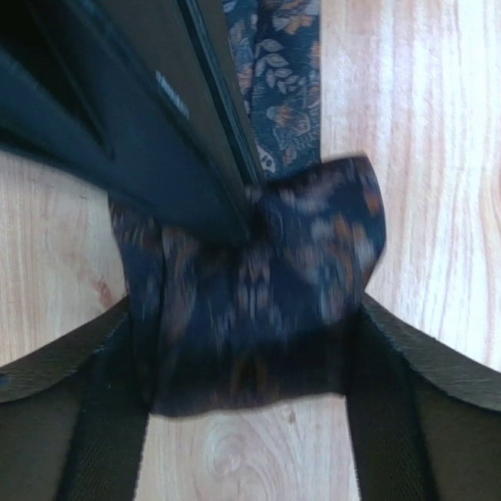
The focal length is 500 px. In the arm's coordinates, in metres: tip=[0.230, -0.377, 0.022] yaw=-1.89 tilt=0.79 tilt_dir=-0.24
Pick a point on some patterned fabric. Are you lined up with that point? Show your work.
Patterned fabric: at (241, 310)
Going straight down, the gripper lands at: (250, 293)
Gap right in the image: about 0.001 m
Gap up in the image: about 0.003 m
Image right, in the arm's axes = (cos(yaw), sin(yaw)) = (cos(-1.89), sin(-1.89)) = (-0.314, -0.949)
Image up, in the arm's axes = (-sin(yaw), cos(yaw)) = (0.949, -0.314)
Move = gap right * image right + gap up * image up = 0.001 * (-0.314, -0.949) + 0.003 * (0.949, -0.314) = (0.003, -0.002) m
New position = tip + move = (0.230, -0.377) + (0.003, -0.002) = (0.233, -0.379) m
Distance to move = sqrt(0.003^2 + (-0.002)^2) = 0.004 m
Lined up (within 0.02 m)? 0.004 < 0.02, so yes
